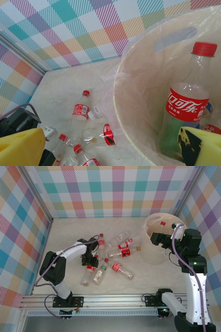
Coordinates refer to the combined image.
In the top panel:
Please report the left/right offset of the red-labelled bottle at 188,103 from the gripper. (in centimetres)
12.9cm right
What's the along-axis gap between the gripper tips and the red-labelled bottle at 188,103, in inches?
approximately 4.6in
